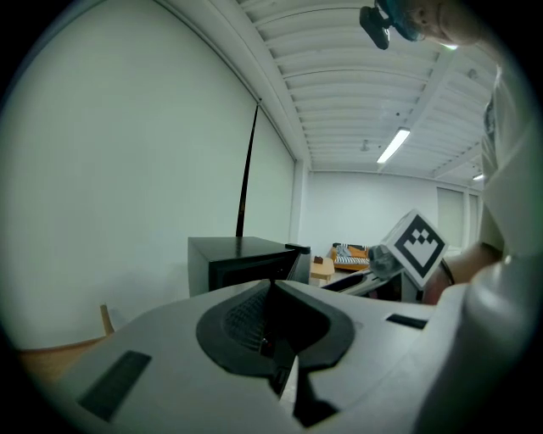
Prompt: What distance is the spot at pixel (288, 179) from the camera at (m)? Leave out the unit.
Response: 2.534

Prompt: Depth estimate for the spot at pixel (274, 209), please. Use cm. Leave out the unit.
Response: 201.3

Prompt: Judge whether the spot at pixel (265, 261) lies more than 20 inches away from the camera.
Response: No

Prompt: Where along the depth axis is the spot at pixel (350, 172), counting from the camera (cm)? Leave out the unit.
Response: 336.0

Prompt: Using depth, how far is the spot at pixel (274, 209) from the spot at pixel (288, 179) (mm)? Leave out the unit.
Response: 891

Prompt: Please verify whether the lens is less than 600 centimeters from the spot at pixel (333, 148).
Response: Yes

